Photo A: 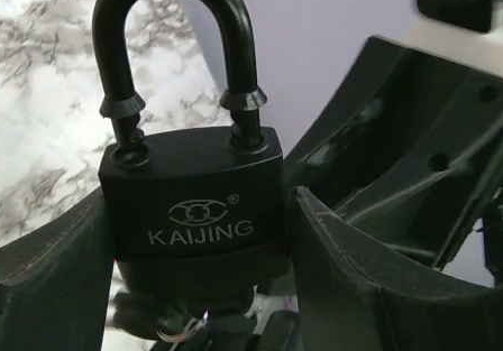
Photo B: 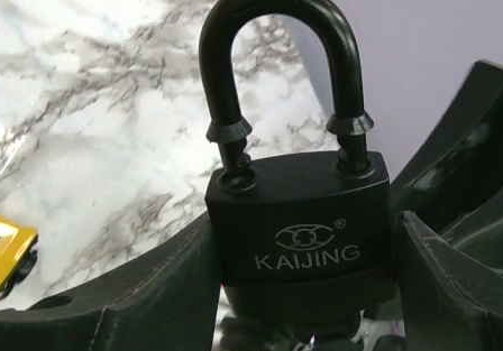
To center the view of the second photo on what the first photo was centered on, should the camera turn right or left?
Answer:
right
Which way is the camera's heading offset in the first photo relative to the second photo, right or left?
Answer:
right
